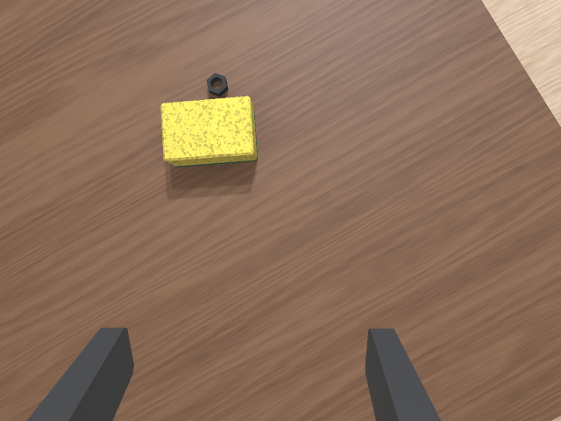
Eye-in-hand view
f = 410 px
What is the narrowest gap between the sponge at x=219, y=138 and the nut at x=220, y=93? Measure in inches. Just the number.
0.6
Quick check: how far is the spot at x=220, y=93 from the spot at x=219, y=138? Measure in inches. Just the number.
2.5
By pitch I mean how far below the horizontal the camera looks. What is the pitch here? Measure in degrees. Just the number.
86
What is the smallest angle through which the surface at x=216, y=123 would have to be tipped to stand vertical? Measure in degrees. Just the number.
90
